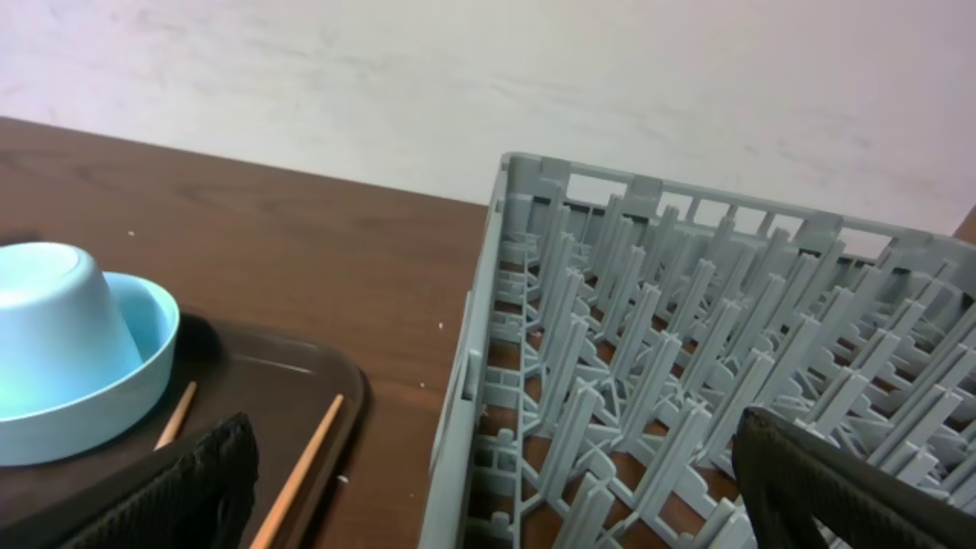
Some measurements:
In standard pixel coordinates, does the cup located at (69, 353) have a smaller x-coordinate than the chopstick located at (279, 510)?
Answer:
yes
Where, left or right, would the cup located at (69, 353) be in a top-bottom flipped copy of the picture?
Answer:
left
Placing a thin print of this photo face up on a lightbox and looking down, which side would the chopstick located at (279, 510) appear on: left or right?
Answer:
left
